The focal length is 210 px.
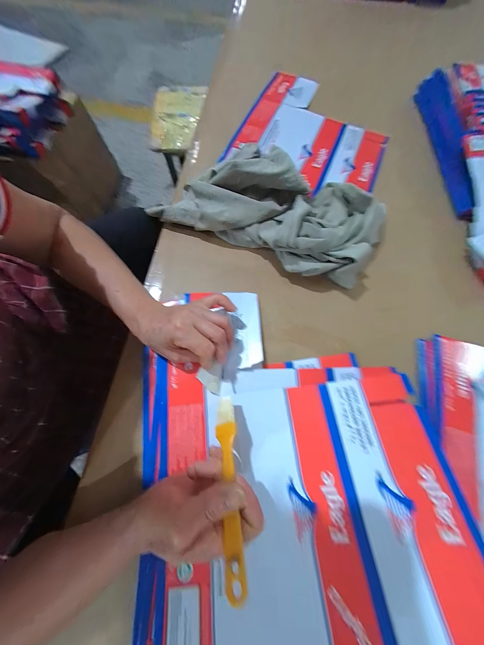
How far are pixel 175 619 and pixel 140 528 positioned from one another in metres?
0.106

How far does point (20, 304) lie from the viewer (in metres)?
0.320

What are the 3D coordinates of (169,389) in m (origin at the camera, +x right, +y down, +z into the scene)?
(-0.091, 0.084, 0.260)

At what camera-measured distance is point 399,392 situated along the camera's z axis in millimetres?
235

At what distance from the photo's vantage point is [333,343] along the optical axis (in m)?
0.302

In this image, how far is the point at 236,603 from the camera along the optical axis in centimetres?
13.7

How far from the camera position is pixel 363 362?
29.5 cm

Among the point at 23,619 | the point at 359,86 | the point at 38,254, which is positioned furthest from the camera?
the point at 359,86

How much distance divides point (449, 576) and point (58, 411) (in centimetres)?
52.1

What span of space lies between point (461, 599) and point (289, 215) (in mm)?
400

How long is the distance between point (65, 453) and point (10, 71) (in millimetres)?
1291

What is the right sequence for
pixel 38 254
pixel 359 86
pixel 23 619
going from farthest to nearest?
pixel 359 86 > pixel 38 254 > pixel 23 619

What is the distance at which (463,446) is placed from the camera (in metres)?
0.256

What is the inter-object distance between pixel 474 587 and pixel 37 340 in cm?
55.7

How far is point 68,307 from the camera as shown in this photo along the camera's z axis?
35.7 centimetres

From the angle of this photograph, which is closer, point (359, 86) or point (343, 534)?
point (343, 534)

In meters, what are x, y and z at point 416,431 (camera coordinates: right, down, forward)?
(0.182, 0.113, 0.217)

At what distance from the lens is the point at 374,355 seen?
30.0cm

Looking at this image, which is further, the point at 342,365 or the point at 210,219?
the point at 210,219

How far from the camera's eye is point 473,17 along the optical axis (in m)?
0.647

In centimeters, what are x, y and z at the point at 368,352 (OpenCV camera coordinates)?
(18.3, 4.4, 30.1)

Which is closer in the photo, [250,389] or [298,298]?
[250,389]

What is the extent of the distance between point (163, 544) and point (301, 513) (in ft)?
0.436
